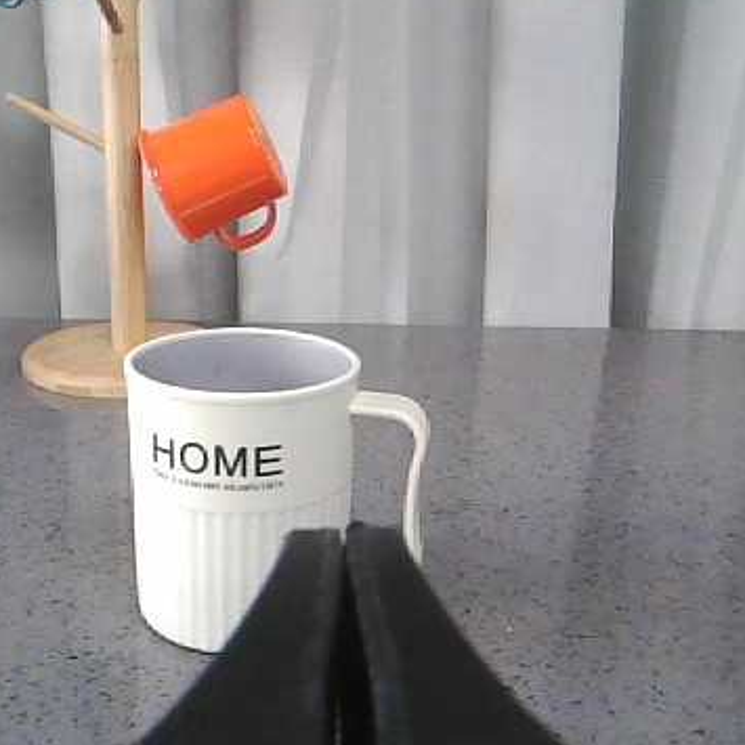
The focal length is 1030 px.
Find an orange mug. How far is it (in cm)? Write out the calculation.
Position in the image: (213, 162)
Endpoints: (163, 202), (276, 156)
Span in the image = √((276 - 163)² + (202 - 156)²) = 122 px
Actual span ≈ 7.1 cm
Depth = focal length × actual span / span in the image = 1030 × 7.1 / 122 = 59.9 cm
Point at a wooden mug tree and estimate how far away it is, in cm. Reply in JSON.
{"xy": [74, 362], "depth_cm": 62.8}
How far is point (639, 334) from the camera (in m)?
0.763
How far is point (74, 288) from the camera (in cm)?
77.6
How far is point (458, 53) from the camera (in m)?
0.740
